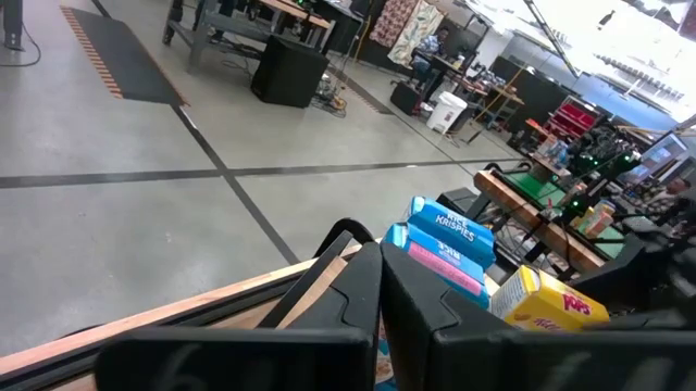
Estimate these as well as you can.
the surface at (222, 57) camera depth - 12.4ft
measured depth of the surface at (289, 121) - 10.8ft
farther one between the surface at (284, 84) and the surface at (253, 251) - The surface at (284, 84)
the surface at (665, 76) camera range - 13.6ft
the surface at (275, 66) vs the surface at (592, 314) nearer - The surface at (592, 314)
